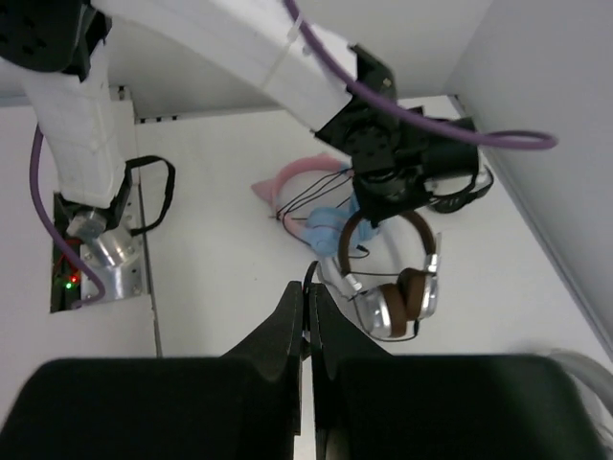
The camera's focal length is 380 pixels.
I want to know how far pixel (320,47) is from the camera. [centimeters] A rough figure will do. It's roughly 27 centimeters from the lens.
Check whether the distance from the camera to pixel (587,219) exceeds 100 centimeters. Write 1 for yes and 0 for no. 0
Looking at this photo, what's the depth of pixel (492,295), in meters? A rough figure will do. About 0.65 meters from the camera.
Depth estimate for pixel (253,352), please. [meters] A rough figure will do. That's 0.08 meters.
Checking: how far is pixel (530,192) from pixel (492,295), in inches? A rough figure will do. approx 11 inches
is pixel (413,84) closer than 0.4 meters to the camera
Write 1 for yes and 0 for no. 0
